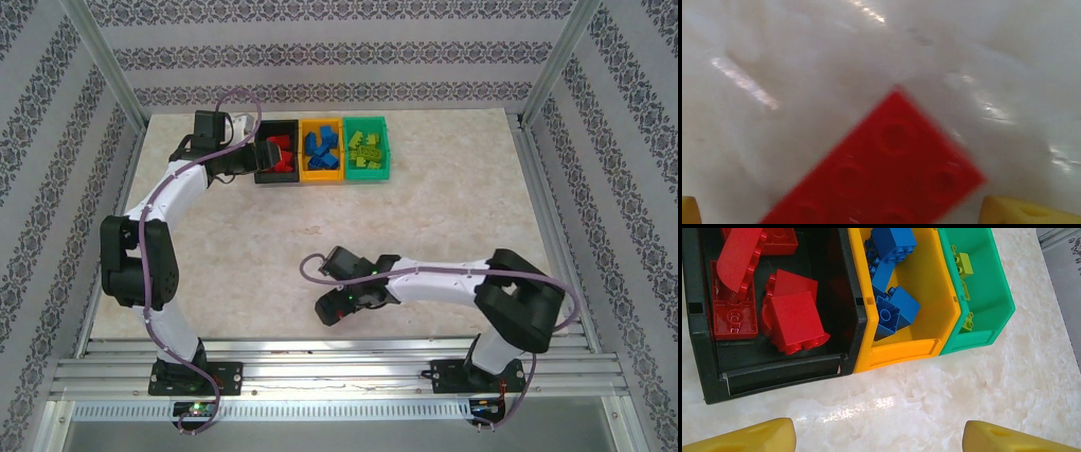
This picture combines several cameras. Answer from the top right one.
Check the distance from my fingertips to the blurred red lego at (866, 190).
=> approximately 1.7 cm
